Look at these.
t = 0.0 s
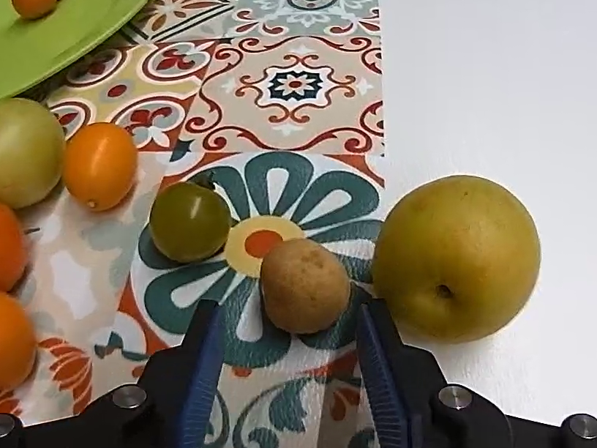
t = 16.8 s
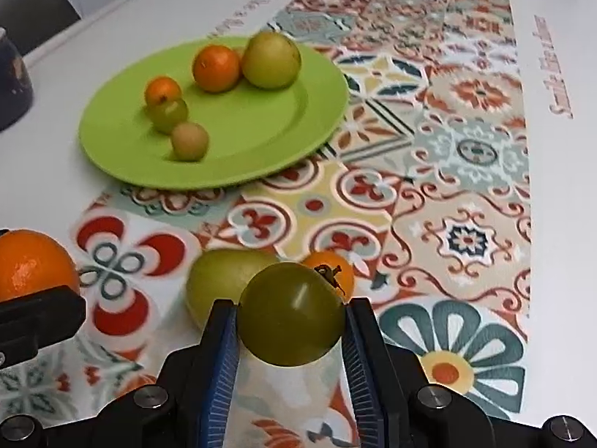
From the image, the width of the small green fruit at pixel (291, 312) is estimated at 27 mm.
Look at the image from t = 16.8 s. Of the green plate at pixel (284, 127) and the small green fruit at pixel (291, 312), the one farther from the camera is the green plate.
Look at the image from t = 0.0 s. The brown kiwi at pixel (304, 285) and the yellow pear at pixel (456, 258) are 42 mm apart.
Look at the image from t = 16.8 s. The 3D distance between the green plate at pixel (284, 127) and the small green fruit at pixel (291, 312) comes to 246 mm.
